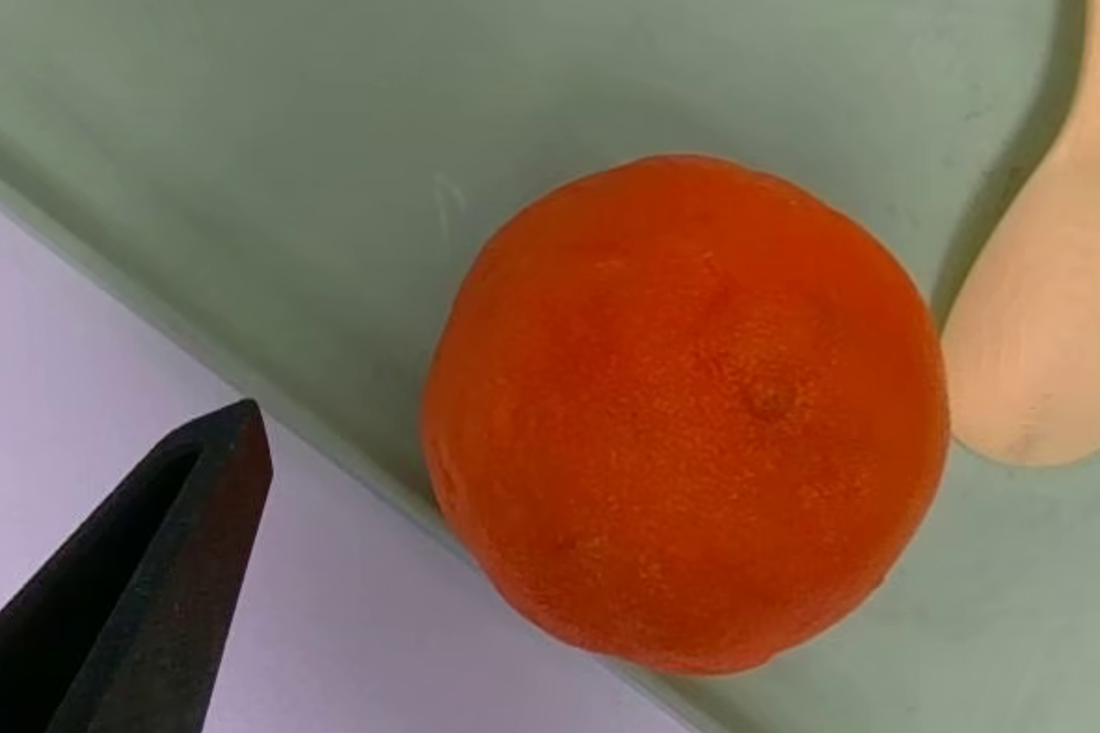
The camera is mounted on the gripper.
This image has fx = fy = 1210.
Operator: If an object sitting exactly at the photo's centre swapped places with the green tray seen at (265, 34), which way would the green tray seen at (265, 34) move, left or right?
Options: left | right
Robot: right
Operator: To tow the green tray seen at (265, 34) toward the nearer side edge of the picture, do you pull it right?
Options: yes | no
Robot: no
